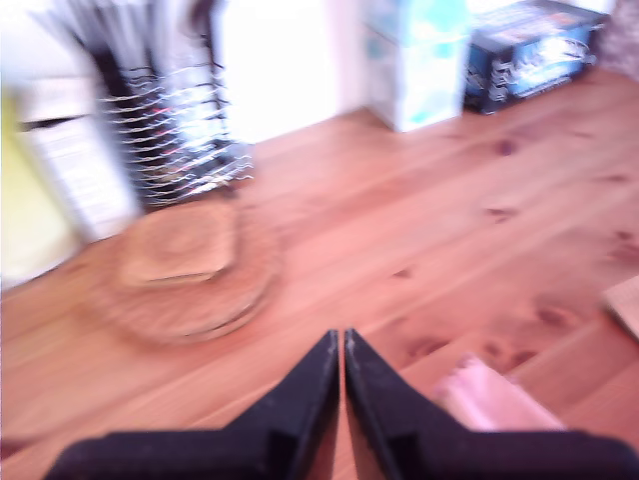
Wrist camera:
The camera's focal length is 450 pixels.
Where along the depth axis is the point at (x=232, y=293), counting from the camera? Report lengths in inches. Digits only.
16.4
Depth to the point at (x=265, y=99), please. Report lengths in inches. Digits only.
25.1
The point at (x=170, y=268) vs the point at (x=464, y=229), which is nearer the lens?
point at (x=170, y=268)
